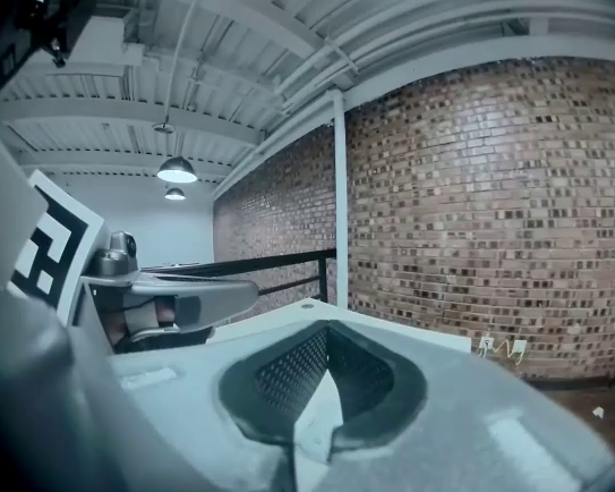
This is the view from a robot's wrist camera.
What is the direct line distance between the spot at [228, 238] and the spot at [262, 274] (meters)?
2.03
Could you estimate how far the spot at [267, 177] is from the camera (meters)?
2.59
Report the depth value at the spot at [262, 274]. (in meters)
2.87
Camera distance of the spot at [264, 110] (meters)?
2.09
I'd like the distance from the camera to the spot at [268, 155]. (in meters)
2.51
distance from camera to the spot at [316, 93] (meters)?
1.56
